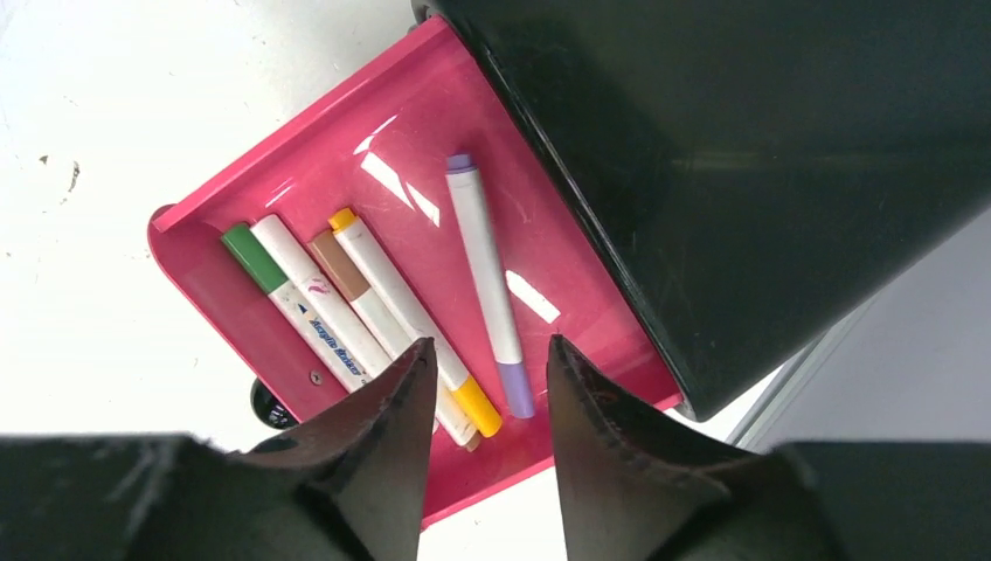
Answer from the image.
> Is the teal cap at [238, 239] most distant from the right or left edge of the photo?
Right.
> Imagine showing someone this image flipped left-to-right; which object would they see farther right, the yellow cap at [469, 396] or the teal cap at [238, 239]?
The teal cap.
